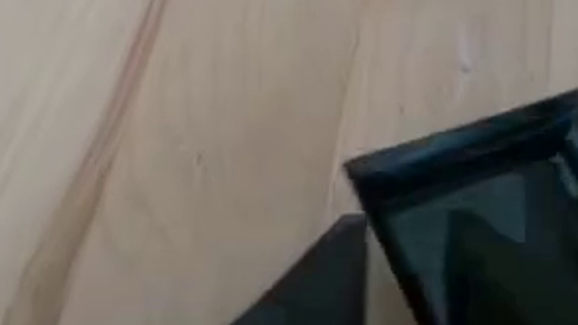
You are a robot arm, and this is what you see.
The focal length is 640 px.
Estimate the distance between the camera and the point at (338, 298). Answer: 73 millimeters
Estimate depth: the carried plate seen at (553, 223). Answer: 119 millimeters
Now find how far the point at (545, 121) is from the carried plate seen at (553, 223). Answer: 21 millimeters
What distance separates the point at (545, 121) from the camera? Answer: 126 millimeters
How far is the point at (121, 30) from the point at (338, 298)? Answer: 88 millimeters
